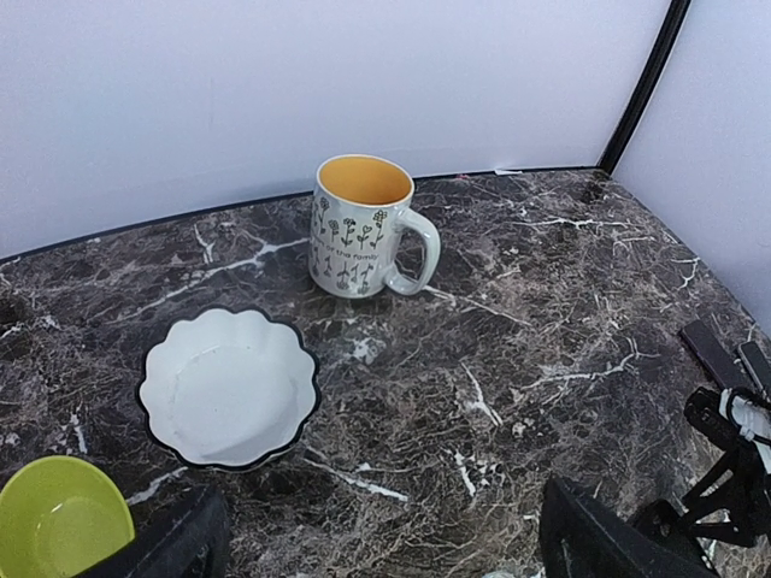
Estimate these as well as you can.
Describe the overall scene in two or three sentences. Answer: A few pieces of tableware, including a mug, sit on a dark, marble-patterned surface with pale veins. Plain pale panels stand behind and to the right of it, with a black strip where they meet. Dark gripper parts show along the bottom edge, and some black and white equipment is at the right.
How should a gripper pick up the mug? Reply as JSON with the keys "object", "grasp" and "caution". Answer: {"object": "mug", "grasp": "close the jaws on the handle, or pinch the wall at the rim", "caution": "grip gently and keep it upright, as it may be breakable"}
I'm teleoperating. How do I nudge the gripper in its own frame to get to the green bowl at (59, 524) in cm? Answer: left 22.8, down 14.7 and forward 5.3
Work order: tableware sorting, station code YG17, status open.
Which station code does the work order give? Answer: The work order gives station code YG17.
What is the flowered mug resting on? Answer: The dark marble-patterned surface
